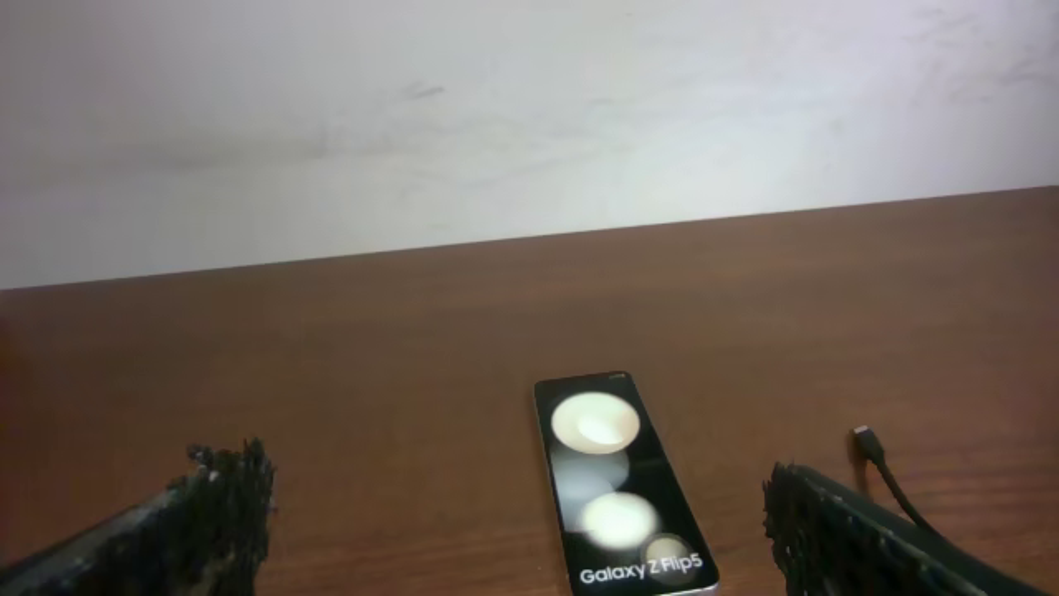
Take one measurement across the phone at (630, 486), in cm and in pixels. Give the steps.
Physical size ≈ 7.0 cm
Edge pixels: (555, 501), (673, 478)
Size in the image = √((673 - 555)² + (501 - 478)²) = 120 px
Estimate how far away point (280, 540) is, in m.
0.294
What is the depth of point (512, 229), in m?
0.634
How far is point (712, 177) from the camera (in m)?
0.624
